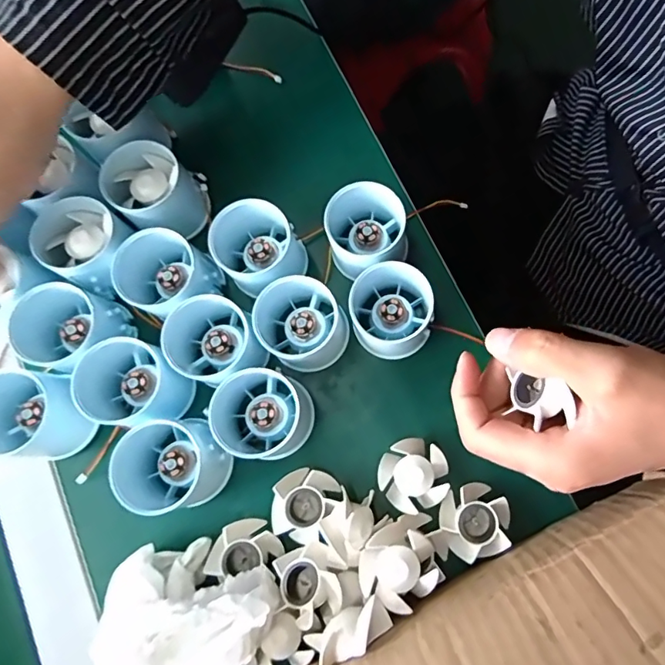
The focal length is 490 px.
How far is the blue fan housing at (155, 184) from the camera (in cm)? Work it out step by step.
Edge pixels: (110, 154), (204, 228)
Actual span ≈ 8.3 cm
Span in the image = √((204 - 110)² + (228 - 154)²) = 120 px
Distance from the camera = focal length · actual span / span in the image = 490 · 8.3 / 120 = 33.9 cm
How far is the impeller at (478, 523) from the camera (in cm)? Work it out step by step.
Edge pixels: (473, 481), (473, 563)
Actual span ≈ 5.1 cm
Span in the image = 563 - 481 = 82 px
Distance from the camera = focal length · actual span / span in the image = 490 · 5.1 / 82 = 30.5 cm
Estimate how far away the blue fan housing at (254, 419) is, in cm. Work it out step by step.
Edge pixels: (207, 414), (315, 414)
Actual span ≈ 6.9 cm
Span in the image = 315 - 207 = 108 px
Distance from the camera = focal length · actual span / span in the image = 490 · 6.9 / 108 = 31.3 cm
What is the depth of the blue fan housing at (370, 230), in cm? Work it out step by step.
Edge pixels: (354, 182), (354, 280)
Actual span ≈ 6.6 cm
Span in the image = 280 - 182 = 98 px
Distance from the camera = focal length · actual span / span in the image = 490 · 6.6 / 98 = 33.0 cm
